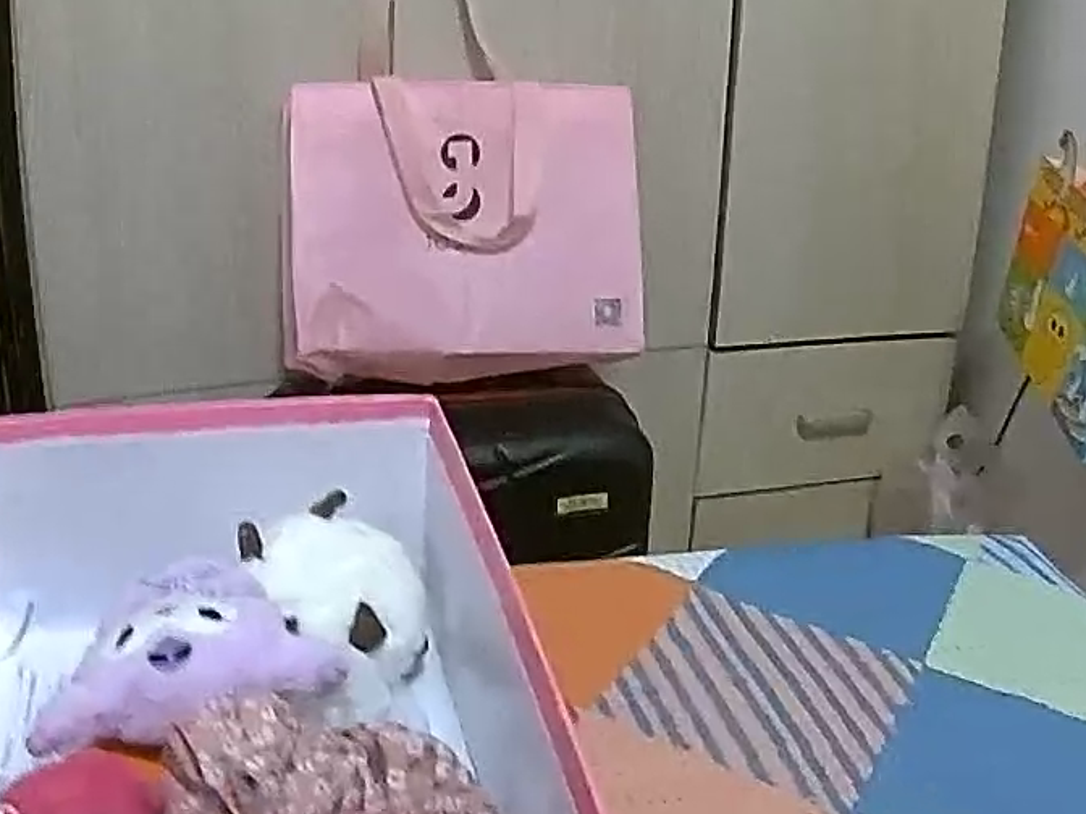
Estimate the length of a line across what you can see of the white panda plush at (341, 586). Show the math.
Actual size ≈ 8.0 cm
Endpoints: (299, 512), (402, 692)
Apparent size = √((402 - 299)² + (692 - 512)²) = 207 px
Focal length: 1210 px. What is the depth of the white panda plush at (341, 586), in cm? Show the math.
Distance from the camera = focal length · actual size / apparent size = 1210 · 8.0 / 207 = 46.8 cm
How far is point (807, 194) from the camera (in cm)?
122.6
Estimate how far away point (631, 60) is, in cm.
109.6
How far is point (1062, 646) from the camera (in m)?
0.552
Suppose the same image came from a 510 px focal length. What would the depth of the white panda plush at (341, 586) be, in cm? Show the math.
Distance from the camera = focal length · actual size / apparent size = 510 · 8.0 / 207 = 19.7 cm
